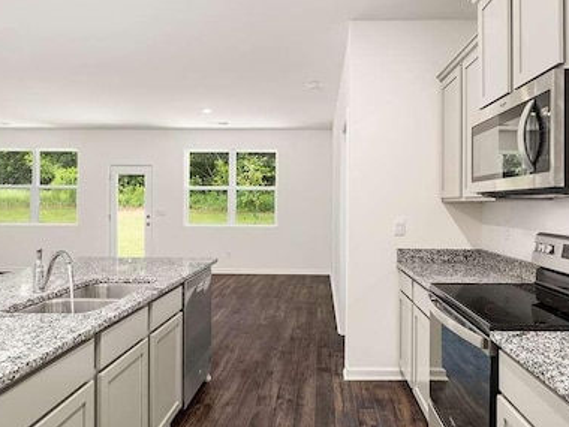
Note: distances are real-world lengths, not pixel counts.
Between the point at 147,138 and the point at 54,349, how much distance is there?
800 cm

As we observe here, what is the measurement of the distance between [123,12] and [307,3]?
136cm

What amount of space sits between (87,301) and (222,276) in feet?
20.0

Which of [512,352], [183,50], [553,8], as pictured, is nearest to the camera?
[512,352]

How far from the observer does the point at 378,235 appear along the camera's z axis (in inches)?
134

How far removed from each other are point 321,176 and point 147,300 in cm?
678

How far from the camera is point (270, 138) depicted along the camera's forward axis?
8839 mm

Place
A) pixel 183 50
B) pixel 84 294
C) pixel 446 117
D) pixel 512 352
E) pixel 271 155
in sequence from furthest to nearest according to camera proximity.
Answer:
pixel 271 155
pixel 183 50
pixel 446 117
pixel 84 294
pixel 512 352

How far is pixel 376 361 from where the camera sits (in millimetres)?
3381

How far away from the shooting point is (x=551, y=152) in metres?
1.55

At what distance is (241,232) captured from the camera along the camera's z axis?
29.1ft

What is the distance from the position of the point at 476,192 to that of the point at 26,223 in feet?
29.3

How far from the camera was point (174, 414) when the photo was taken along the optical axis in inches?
103

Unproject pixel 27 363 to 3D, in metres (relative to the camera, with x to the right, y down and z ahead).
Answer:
(-0.66, 0.39, 1.26)

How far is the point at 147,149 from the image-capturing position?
29.4 ft

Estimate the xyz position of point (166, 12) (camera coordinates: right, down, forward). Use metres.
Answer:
(-0.84, -1.45, 3.57)

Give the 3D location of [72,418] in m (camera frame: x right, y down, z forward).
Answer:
(-0.67, 0.65, 1.53)

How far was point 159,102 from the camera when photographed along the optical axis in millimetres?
6675

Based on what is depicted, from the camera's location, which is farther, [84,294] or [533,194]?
[84,294]

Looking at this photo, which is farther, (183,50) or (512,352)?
(183,50)

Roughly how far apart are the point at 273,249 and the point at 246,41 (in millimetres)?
5142

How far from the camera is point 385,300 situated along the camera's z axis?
3.39 m
